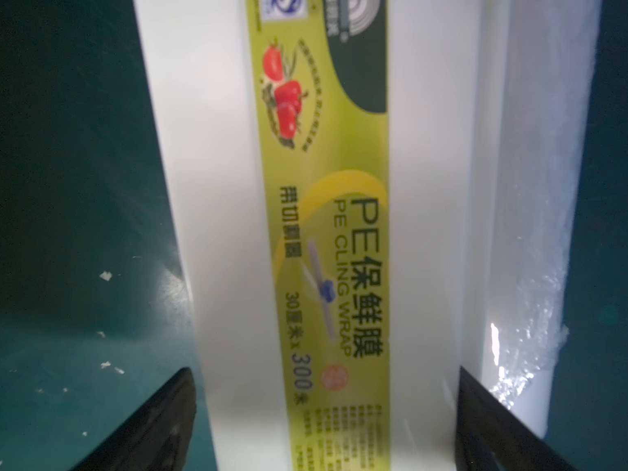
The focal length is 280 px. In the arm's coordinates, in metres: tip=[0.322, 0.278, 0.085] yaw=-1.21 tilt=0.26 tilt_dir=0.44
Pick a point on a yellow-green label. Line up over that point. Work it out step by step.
Yellow-green label: at (317, 41)
Where the gripper would land: (313, 391)
Offset right in the picture ≈ 0.000 m
Offset up in the picture ≈ 0.094 m
Picture right, in the arm's axes = (cos(yaw), sin(yaw)) = (cos(-1.21), sin(-1.21)) = (0.353, -0.936)
Picture up, in the arm's axes = (-sin(yaw), cos(yaw)) = (0.936, 0.353)
Move = offset right * picture right + offset up * picture up = 0.000 * (0.353, -0.936) + 0.094 * (0.936, 0.353) = (0.088, 0.033) m
Goal = tip + move = (0.322, 0.278) + (0.088, 0.033) = (0.410, 0.311) m
Length of the move = sqrt(0.088^2 + 0.033^2) = 0.094 m
Lined up before moving (within 0.02 m)? 0.094 >= 0.02, so no
